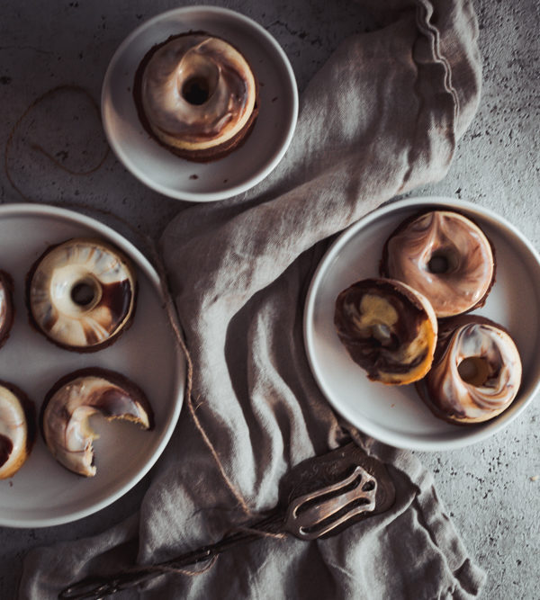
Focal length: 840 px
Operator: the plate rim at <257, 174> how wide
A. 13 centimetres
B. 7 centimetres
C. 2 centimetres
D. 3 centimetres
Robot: A
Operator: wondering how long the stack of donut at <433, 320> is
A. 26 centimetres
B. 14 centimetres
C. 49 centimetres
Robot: B
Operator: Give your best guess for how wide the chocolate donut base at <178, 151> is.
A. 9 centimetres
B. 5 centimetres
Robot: A
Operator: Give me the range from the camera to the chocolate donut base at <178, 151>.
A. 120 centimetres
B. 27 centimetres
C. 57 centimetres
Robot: C
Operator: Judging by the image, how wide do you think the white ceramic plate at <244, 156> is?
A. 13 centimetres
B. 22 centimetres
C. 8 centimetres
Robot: A
